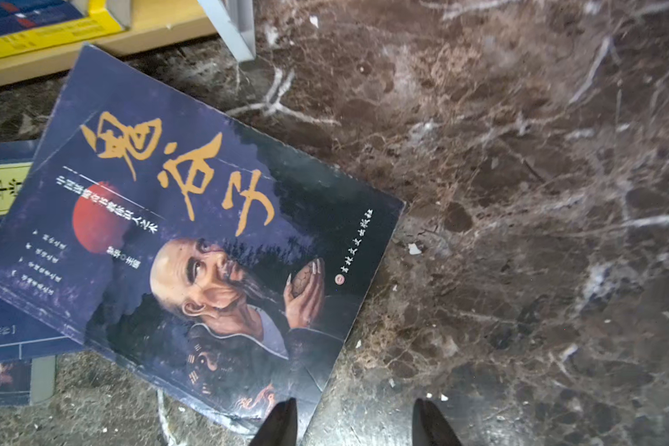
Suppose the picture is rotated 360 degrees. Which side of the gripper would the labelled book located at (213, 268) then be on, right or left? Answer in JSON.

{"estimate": "left"}

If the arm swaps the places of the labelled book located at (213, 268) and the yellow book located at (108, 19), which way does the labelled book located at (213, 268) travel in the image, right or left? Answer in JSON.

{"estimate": "left"}

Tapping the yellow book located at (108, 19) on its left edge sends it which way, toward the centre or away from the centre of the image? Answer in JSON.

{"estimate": "toward the centre"}

